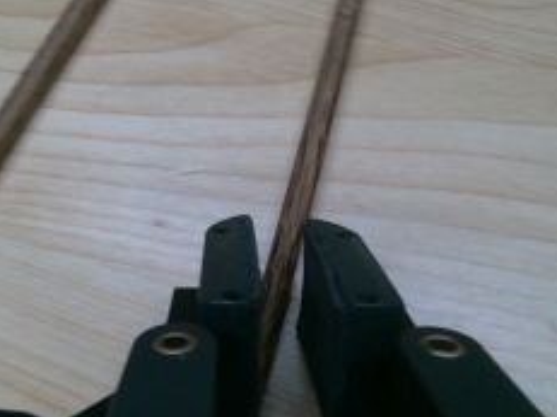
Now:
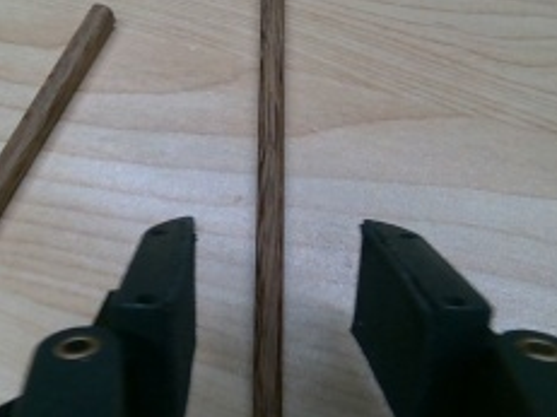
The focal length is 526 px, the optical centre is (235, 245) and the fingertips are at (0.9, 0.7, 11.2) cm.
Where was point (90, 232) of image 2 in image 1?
[88, 178]
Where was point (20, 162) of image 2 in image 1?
[18, 117]
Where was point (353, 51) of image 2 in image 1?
[343, 5]
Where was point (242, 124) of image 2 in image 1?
[237, 74]
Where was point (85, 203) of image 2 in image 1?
[83, 152]
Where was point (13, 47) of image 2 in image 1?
[10, 18]
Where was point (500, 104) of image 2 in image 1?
[490, 44]
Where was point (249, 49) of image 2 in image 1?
[242, 8]
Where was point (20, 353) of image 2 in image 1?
[22, 294]
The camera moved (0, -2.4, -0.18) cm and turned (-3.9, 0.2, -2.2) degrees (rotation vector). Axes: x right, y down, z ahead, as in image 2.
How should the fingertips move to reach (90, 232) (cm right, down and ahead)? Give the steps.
Same point in image 1: (88, 178)
Lens distortion: small
With the camera's turn undone = (88, 178) rotated by (3.9, -0.2, 2.2) degrees = (88, 135)
Disparity in y = 135 - 232 = -97 px
Pixels from centre = 135 - 245 = -110 px
Depth = (focal length * move down - pixels from centre * move ahead) / disparity = (526 * (-2.4) - (-110) * (-0.18)) / (-97) = (-1262.4 - 19.8) / (-97) = -1282.2 / (-97) = 13.2 cm
Right of the camera = (x - centre x) * depth / focal length = (90 - 235) * 13.2 / 526 = -3.6 cm
Down from the camera = (y - centre y) * depth / focal length = (232 - 245) * 13.2 / 526 = -0.3 cm
Offset = (right, down, depth) - fingertips = (-3.6, -0.3, 13.2) - (0.9, 0.7, 11.2) = (-4.5, -1.0, 2.0) cm
Would the fingertips close on that exact spot? no
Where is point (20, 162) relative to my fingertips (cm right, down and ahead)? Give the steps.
Same point in image 1: (18, 117)
Lens distortion: small
With the camera's turn undone = (18, 117) rotated by (3.9, -0.2, 2.2) degrees = (17, 70)
Disparity in y = 70 - 162 = -92 px
Pixels from centre = 70 - 245 = -175 px
Depth = (focal length * move down - pixels from centre * move ahead) / disparity = (526 * (-2.4) - (-175) * (-0.18)) / (-92) = (-1262.4 - 31.5) / (-92) = -1293.9 / (-92) = 14.1 cm
Right of the camera = (x - centre x) * depth / focal length = (20 - 235) * 14.1 / 526 = -5.8 cm
Down from the camera = (y - centre y) * depth / focal length = (162 - 245) * 14.1 / 526 = -2.2 cm
Offset = (right, down, depth) - fingertips = (-5.8, -2.2, 14.1) - (0.9, 0.7, 11.2) = (-6.7, -2.9, 2.9) cm
Would the fingertips close on that exact spot? no
